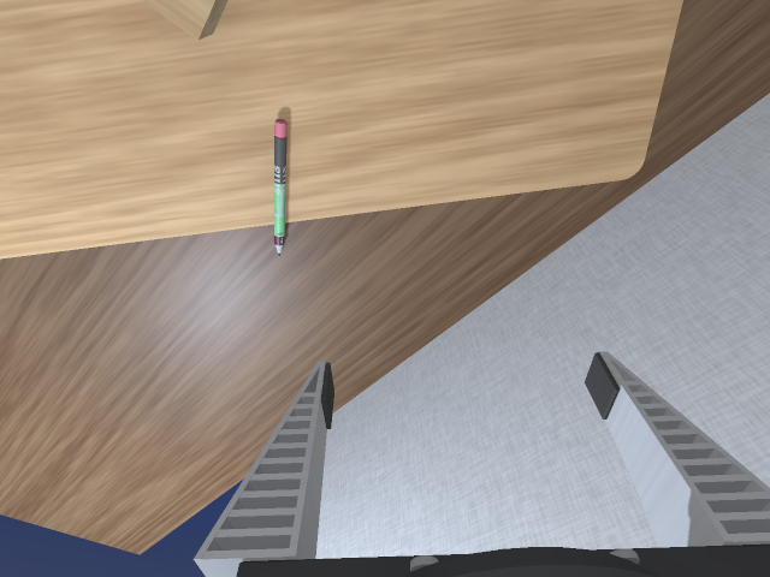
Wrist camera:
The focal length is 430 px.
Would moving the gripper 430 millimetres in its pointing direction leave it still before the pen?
nope
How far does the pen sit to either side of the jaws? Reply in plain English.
Should be 100 millimetres to the left.
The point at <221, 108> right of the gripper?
nope
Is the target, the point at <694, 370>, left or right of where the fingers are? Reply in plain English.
Pretty sure it's right.
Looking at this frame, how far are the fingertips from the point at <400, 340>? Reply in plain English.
Around 311 millimetres to the point at <400, 340>.
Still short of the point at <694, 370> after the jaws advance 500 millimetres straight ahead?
nope
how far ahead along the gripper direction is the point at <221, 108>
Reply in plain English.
Around 230 millimetres forward.
